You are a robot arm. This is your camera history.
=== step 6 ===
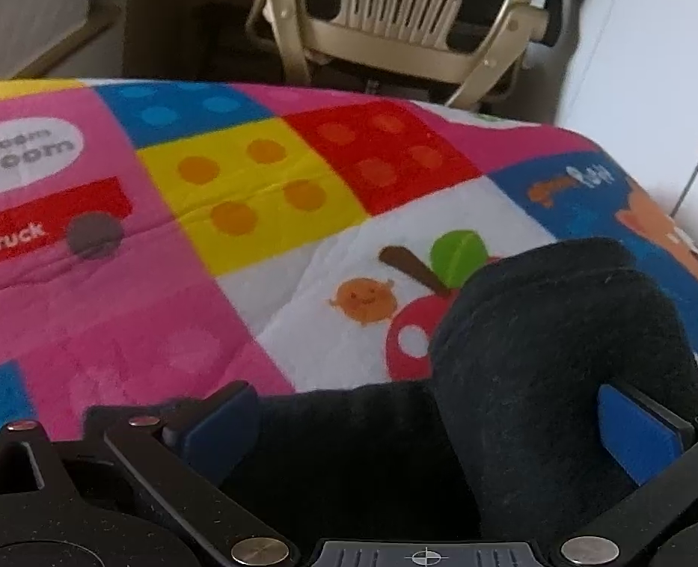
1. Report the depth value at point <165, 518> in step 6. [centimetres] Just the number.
7.3
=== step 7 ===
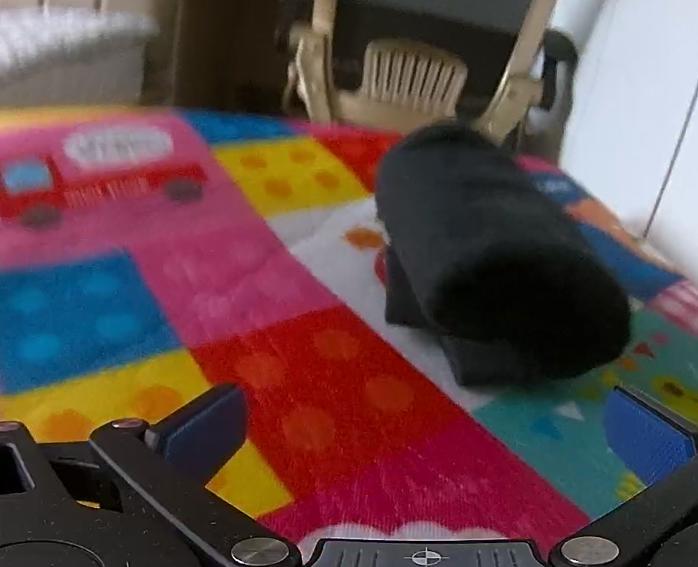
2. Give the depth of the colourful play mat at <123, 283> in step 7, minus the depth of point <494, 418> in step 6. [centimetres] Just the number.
15.5
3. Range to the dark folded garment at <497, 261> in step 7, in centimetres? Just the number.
24.3
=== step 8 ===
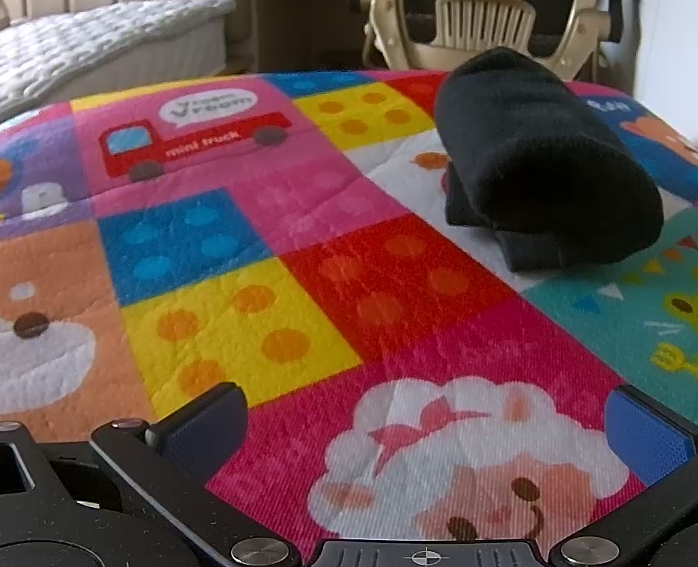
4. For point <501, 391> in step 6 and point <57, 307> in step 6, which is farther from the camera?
point <57, 307> in step 6
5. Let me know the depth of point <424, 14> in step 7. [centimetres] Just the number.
98.2
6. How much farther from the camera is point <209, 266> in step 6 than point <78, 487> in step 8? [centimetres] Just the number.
16.2
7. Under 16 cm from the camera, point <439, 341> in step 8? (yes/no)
no
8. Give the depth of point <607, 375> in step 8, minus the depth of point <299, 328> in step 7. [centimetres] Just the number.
-4.9
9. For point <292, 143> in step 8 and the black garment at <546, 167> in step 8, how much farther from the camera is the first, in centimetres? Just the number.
15.3
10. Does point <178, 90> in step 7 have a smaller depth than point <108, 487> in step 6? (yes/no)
no
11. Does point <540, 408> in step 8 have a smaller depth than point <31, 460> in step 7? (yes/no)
no
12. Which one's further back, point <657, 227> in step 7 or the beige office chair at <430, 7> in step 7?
beige office chair at <430, 7> in step 7
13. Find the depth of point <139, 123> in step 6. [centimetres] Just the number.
30.6
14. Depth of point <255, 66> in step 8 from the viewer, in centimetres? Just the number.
144.9
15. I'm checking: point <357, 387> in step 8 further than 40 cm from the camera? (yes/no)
no
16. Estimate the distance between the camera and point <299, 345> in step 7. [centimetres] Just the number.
27.8
